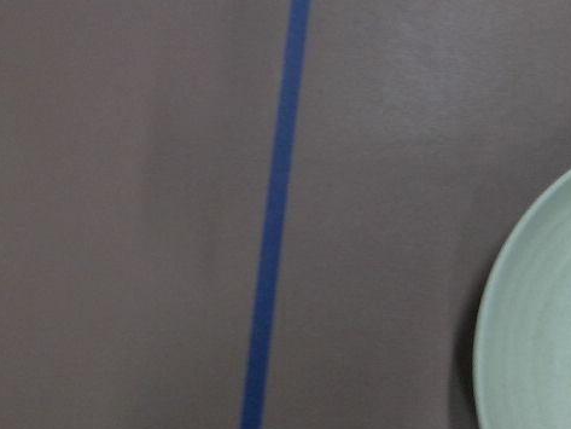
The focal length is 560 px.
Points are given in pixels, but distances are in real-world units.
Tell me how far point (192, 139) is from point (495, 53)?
16.0 cm

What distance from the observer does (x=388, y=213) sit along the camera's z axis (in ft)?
0.897

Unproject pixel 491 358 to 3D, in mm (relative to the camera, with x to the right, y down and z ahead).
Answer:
(87, 61, 237)

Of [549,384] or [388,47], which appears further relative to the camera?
[388,47]

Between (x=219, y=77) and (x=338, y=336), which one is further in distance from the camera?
(x=219, y=77)

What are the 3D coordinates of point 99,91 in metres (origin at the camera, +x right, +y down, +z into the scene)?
(-0.099, -0.066, 0.296)

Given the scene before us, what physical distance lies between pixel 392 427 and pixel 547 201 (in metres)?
0.124

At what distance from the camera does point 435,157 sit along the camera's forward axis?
0.275m

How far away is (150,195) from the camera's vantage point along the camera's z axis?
286mm

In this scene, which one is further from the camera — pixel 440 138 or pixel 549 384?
pixel 440 138

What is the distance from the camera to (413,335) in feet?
0.869

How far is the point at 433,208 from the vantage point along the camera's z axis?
0.272 m

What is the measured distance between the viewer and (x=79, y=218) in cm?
28.8

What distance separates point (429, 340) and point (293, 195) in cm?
9.5

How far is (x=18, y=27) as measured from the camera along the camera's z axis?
30.4 centimetres

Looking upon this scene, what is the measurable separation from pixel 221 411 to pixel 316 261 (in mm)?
85

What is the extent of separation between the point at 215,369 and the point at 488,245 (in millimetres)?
144

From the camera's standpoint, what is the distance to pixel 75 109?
29.6 cm

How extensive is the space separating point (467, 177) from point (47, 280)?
217 mm

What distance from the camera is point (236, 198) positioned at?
28.2cm

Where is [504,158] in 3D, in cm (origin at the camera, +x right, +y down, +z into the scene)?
(10.7, -2.7, 27.1)
